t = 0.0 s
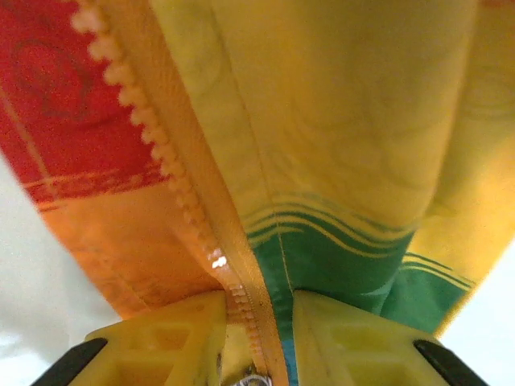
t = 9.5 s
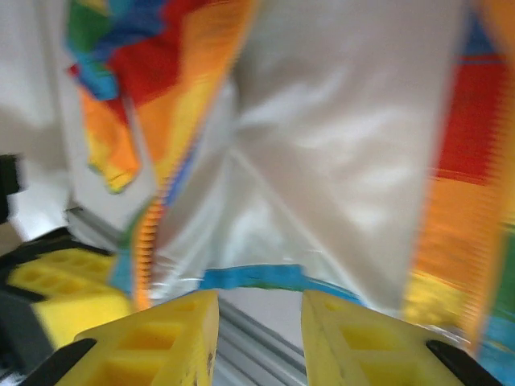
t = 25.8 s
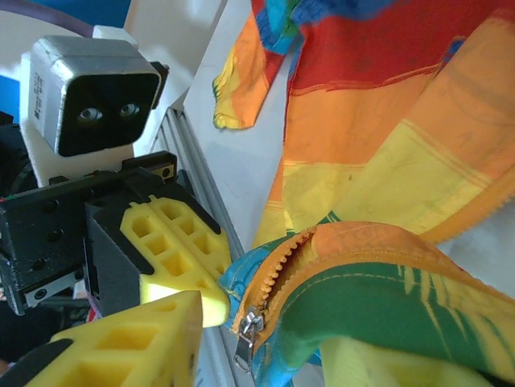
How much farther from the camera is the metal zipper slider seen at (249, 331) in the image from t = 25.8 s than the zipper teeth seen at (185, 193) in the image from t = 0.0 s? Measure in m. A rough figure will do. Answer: 0.06 metres
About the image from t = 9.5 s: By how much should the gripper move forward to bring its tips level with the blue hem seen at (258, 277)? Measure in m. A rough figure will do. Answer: 0.16 metres
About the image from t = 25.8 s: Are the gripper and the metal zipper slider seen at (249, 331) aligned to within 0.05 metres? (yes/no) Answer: yes
